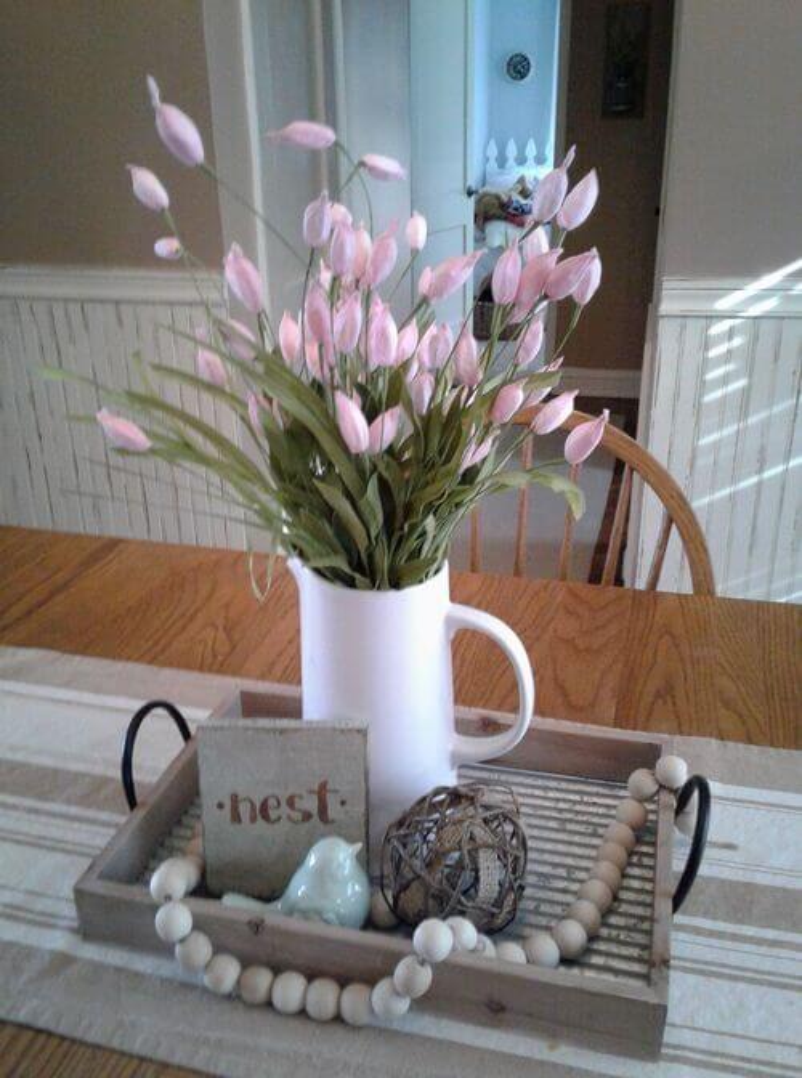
Q: What gripper opening do I need for the woven rattan ball seen at (457,857), in inches?
A: 4.2
Q: how long is the ceramic bird figurine seen at (321,887)
Measure in inches.
A: 4.0
Q: Whats the length of the rustic wood tray seen at (461,984)
Measure in inches.
A: 16.6
